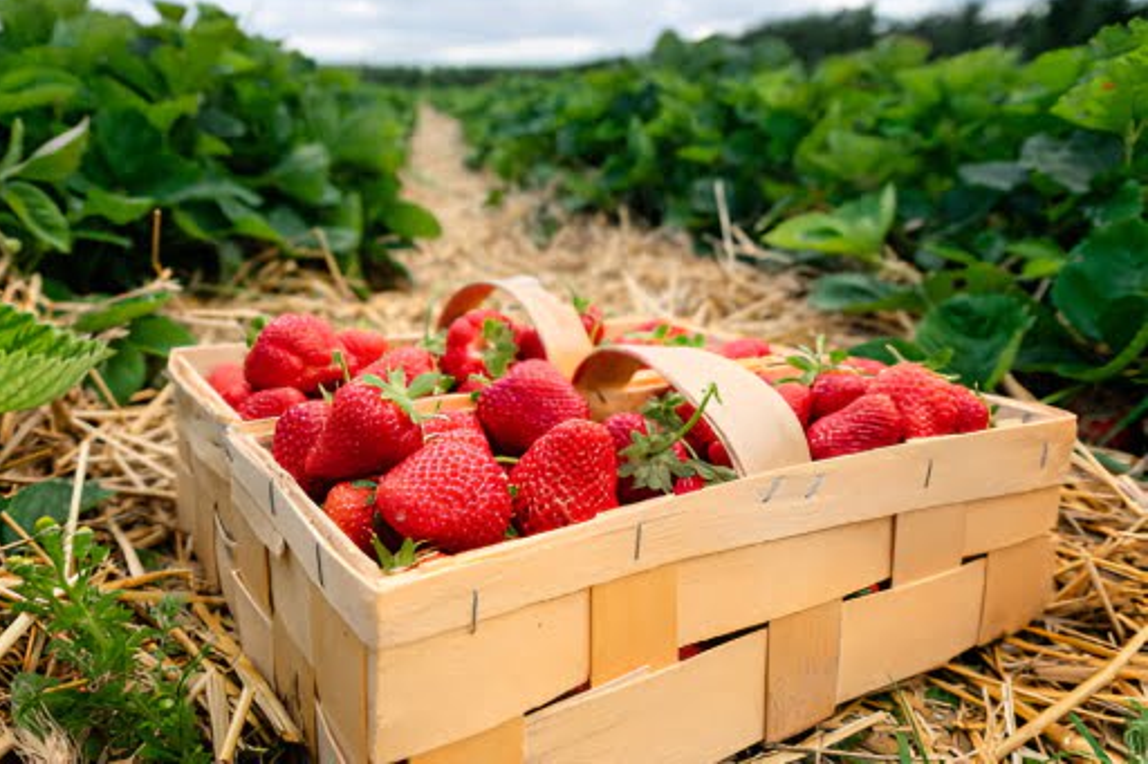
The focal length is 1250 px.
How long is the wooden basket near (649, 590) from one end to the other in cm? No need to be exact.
28 cm

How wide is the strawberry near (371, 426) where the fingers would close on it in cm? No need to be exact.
3 cm

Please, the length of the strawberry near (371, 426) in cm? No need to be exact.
6 cm

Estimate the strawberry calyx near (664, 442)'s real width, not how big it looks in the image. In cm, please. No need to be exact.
4 cm

